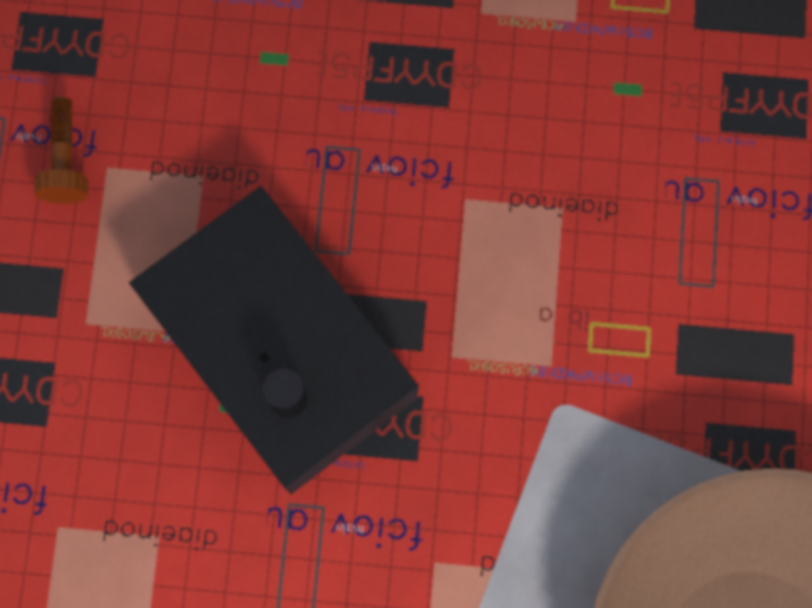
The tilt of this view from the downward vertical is 14°.
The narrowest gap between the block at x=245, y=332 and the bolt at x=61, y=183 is 8.5 cm.
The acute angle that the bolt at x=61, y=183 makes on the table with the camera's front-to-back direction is 7°.
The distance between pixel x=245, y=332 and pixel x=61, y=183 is 17.9 cm.
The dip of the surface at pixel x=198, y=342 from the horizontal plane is 0°.
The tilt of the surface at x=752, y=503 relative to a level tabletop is 47°.
